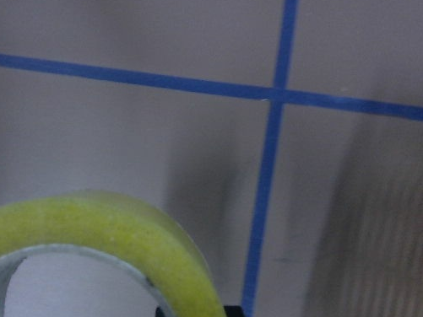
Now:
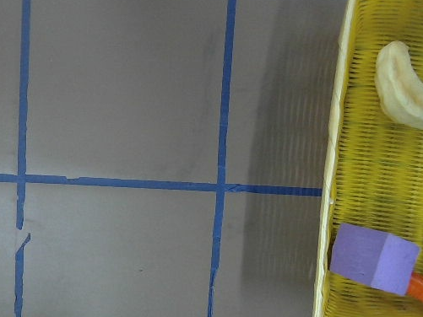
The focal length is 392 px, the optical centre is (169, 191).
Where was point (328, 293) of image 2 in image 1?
out of view
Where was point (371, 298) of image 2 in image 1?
out of view
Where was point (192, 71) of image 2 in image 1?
[201, 220]
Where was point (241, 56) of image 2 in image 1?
[284, 204]
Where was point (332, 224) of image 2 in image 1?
out of view
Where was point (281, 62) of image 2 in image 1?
[352, 222]
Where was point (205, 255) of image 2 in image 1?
out of view
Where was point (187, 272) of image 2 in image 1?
out of view
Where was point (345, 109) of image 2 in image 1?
out of view
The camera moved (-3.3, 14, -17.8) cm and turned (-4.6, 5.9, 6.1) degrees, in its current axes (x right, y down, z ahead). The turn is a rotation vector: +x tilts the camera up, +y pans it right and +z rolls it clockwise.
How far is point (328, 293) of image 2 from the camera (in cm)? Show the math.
Same point in image 1: out of view, so can't triangulate
Estimated depth ≈ 45.7 cm
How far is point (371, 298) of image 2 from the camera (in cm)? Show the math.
Same point in image 1: out of view, so can't triangulate
Estimated depth ≈ 48.3 cm
